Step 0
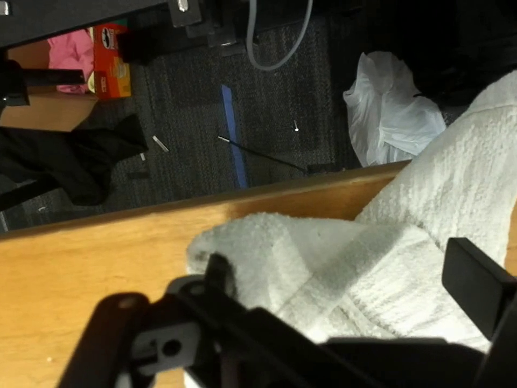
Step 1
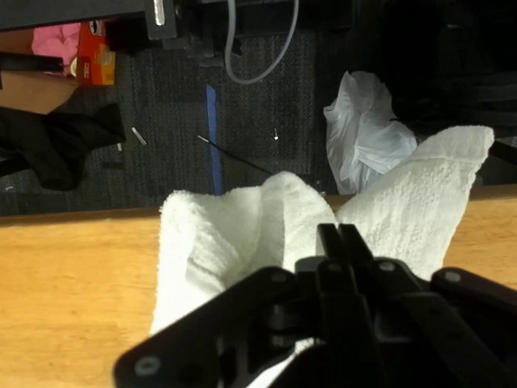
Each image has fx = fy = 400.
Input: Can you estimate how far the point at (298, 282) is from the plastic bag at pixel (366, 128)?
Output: 908 mm.
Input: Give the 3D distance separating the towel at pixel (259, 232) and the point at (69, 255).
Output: 129 mm.
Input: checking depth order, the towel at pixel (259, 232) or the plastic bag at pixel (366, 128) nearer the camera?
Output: The towel.
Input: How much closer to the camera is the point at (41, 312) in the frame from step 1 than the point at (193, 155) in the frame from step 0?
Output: 979 mm.
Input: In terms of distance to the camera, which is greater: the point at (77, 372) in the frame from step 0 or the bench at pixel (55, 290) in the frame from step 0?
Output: The bench at pixel (55, 290) in the frame from step 0.
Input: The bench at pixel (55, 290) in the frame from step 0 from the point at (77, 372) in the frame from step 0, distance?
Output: 196 mm.
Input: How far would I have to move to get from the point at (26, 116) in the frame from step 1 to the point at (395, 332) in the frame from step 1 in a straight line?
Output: 1272 mm.
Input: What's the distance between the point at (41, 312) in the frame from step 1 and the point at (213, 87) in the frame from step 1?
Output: 981 mm.
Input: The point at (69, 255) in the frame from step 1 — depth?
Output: 243 mm.
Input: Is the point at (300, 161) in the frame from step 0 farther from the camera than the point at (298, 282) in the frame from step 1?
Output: Yes.
